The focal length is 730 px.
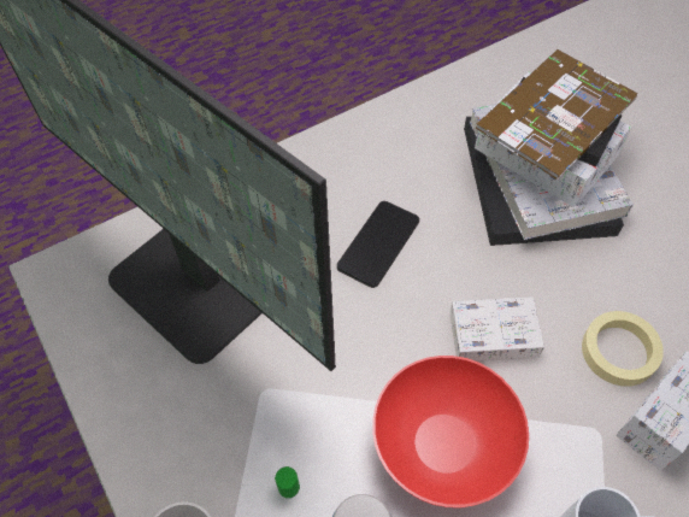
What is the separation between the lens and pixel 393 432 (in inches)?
37.25

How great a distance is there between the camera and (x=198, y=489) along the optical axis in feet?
3.048

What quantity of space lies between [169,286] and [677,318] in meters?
0.744

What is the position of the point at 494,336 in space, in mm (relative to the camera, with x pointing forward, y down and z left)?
(1002, 108, -207)

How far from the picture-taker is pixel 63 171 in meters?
2.007

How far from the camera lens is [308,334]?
823 mm

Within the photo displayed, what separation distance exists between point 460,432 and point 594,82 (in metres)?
0.550

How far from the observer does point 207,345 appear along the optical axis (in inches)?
40.39

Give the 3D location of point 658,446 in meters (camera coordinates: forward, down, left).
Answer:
(0.901, 0.233, -0.389)

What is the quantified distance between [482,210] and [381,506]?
54.1 centimetres

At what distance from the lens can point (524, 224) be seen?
3.535ft

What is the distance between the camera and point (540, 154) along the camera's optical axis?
39.65 inches

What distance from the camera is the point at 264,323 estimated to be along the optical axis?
1.054 metres

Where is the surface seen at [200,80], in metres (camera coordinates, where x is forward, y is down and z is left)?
(2.190, -0.536, 0.433)

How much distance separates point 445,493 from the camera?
2.965 feet
